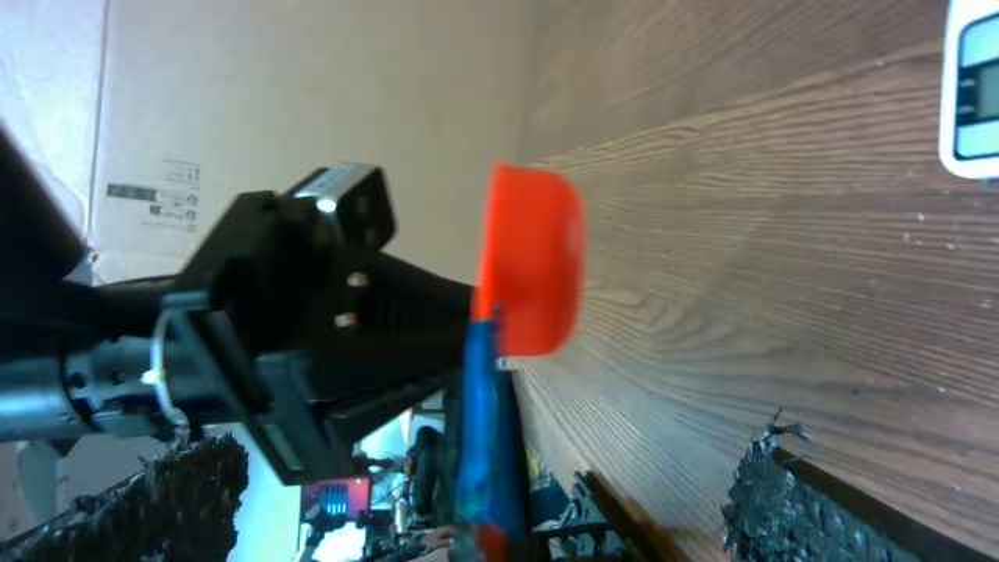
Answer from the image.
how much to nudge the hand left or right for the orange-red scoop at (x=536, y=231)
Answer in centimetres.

Right 1.2 centimetres

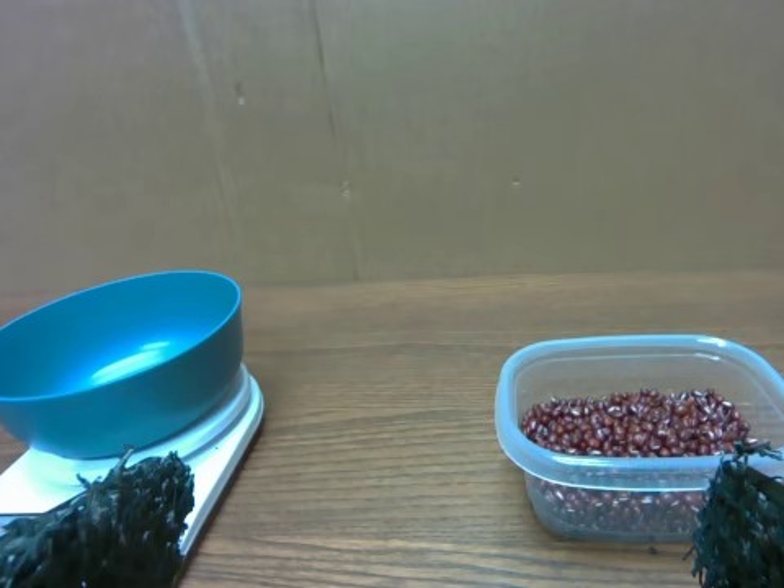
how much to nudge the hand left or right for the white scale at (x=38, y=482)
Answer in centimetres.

Left 26.7 centimetres

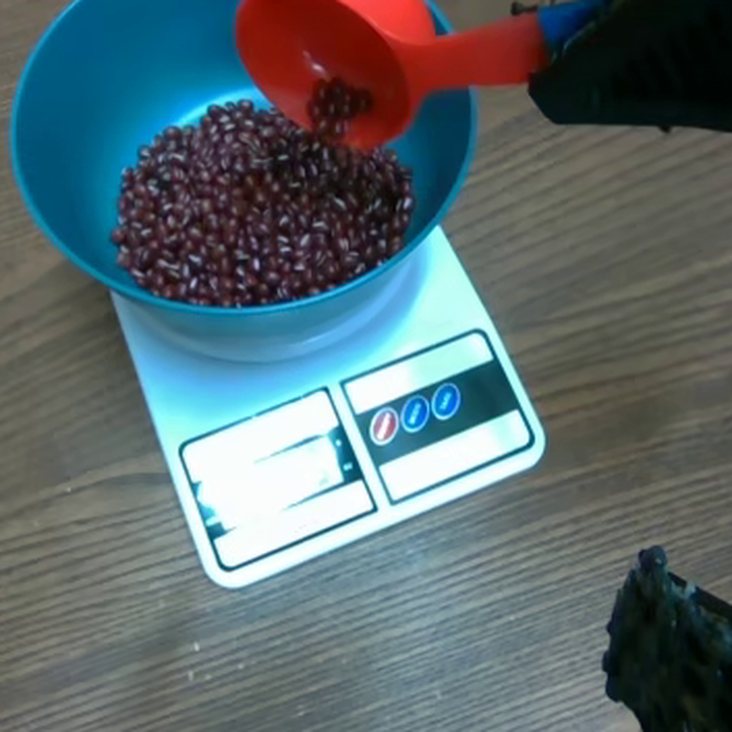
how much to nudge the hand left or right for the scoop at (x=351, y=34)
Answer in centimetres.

Right 1.4 centimetres

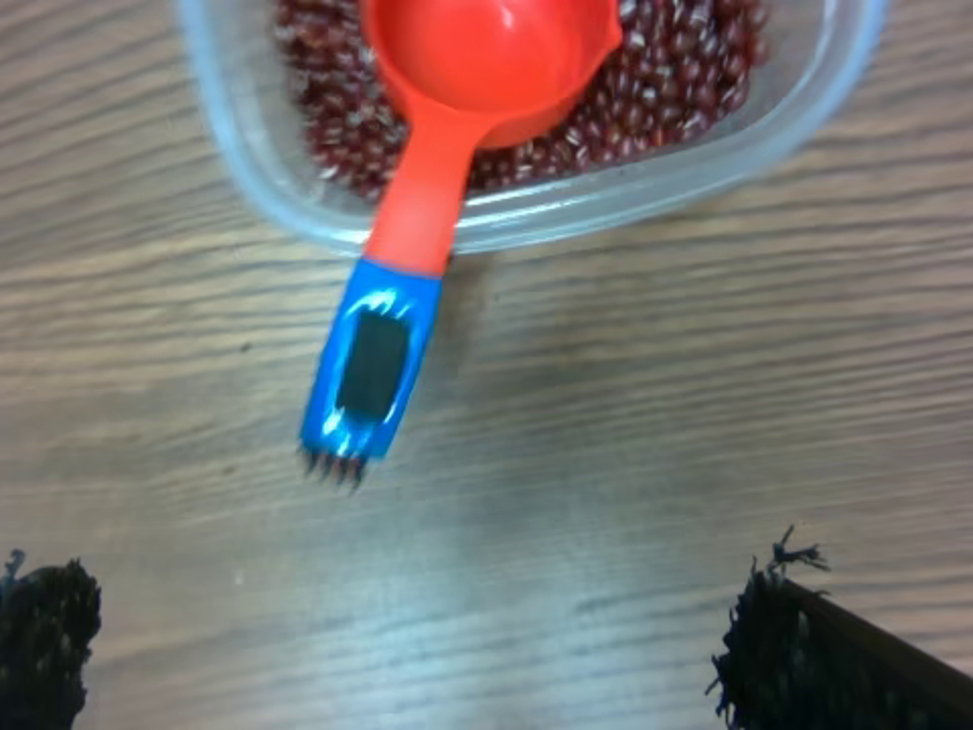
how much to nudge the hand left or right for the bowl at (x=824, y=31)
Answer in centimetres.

Right 9.3 centimetres

